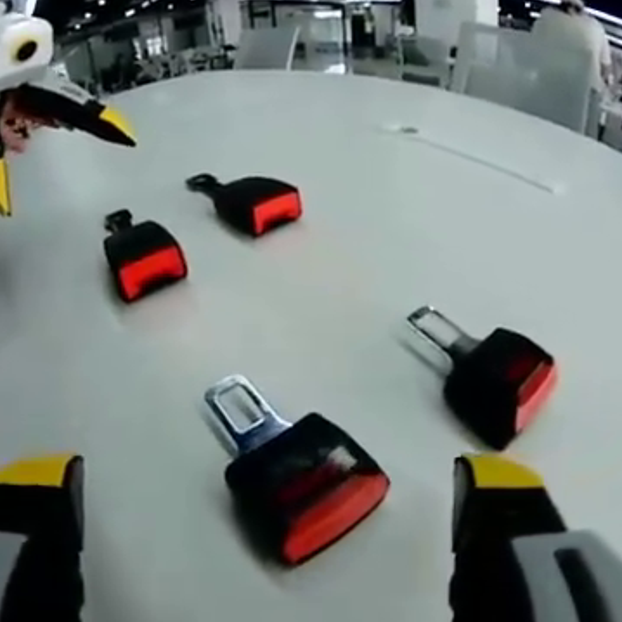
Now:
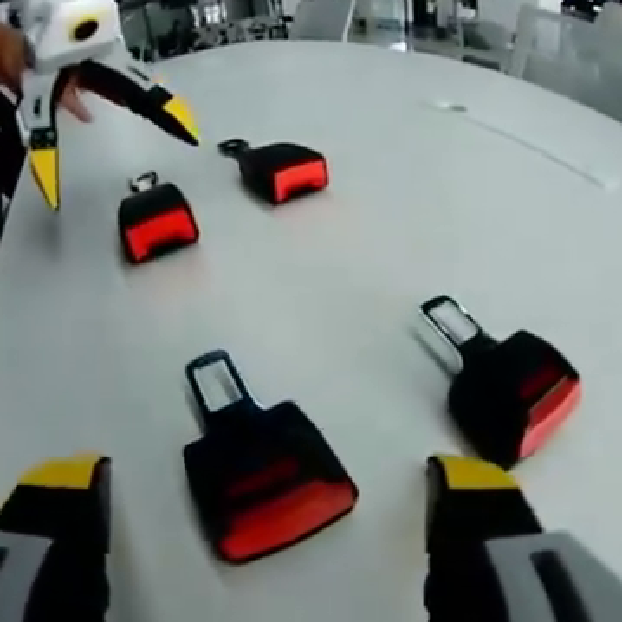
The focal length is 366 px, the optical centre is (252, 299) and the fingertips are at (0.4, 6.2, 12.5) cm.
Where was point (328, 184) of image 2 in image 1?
[301, 214]
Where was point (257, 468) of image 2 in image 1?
[301, 474]
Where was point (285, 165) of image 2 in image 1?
[261, 198]
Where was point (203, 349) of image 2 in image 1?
[217, 377]
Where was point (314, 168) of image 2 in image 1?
[288, 200]
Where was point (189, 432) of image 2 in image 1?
[220, 455]
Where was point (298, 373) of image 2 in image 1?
[307, 389]
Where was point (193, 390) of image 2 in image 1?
[216, 416]
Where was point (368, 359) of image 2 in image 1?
[365, 369]
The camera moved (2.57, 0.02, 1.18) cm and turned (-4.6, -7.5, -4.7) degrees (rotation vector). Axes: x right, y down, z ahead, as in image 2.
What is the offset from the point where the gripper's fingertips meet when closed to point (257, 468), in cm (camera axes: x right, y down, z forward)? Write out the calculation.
Same point in image 1: (301, 474)
Lens distortion: large, but it mostly cancels out here
Corrected for the turn = (301, 474) rotated by (4.6, 7.5, 4.7) degrees = (335, 448)
Shift in x = 335 - 257 = 78 px
Pixels from centre = 335 - 252 = 83 px
Depth = (focal length · move right - pixels from centre · move ahead) / shift = (366 · 2.57 - 83 · 1.18) / 78 = (940.62 - 97.94) / 78 = 842.68 / 78 = 10.8 cm
Right of the camera ≈ 0.1 cm
Down from the camera ≈ 5.4 cm
Offset = (right, down, depth) - fingertips = (0.1, 5.4, 10.8) - (0.4, 6.2, 12.5) = (-0.3, -0.8, -1.7) cm
Would closing now pinch that exact spot? yes
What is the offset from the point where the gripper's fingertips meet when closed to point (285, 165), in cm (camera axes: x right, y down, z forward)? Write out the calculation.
Same point in image 1: (261, 198)
Lens distortion: small
Corrected for the turn = (261, 198) rotated by (4.6, 7.5, 4.7) degrees = (320, 167)
Shift in x = 320 - 285 = 35 px
Pixels from centre = 320 - 252 = 68 px
Depth = (focal length · move right - pixels from centre · move ahead) / shift = (366 · 2.57 - 68 · 1.18) / 35 = (940.62 - 80.24) / 35 = 860.38 / 35 = 24.6 cm
Right of the camera ≈ 2.3 cm
Down from the camera ≈ -9.5 cm
Offset = (right, down, depth) - fingertips = (2.3, -9.5, 24.6) - (0.4, 6.2, 12.5) = (1.9, -15.7, 12.1) cm
Would closing now pinch that exact spot? no
